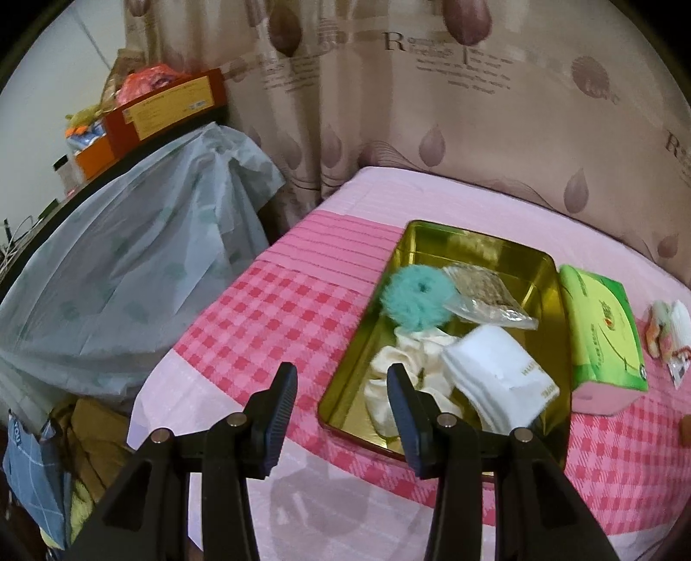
**Question:** Estimate the camera's range to the patterned curtain @ (432, 108).
**Answer:** About 37.6 cm.

**Question:** How far is the cream scrunchie @ (380, 401) from me, looking through this camera?
**Answer:** About 17.7 cm from the camera.

**Question:** Who's closer to the camera, the folded white cloth @ (501, 379) or the teal fluffy scrunchie @ (414, 300)?
**Answer:** Going with the folded white cloth.

**Question:** Checking: how far is the gold tin @ (479, 246) from my camera right now?
**Answer:** 26.5 cm or so.

**Question:** What's the camera's distance to pixel (231, 218)?
**Answer:** I'd say 65.5 cm.

**Question:** Which sits in front relative to the camera, pixel (446, 339) or pixel (458, 243)?
**Answer:** It looks like pixel (446, 339) is nearer.

**Question:** Give the depth of pixel (283, 401) relative to the camera.
**Answer:** Close to 9.3 cm.

**Question:** Estimate the distance that separates the gold tin @ (479, 246) and the folded white cloth @ (501, 379).
**Answer:** I get 17.4 cm.

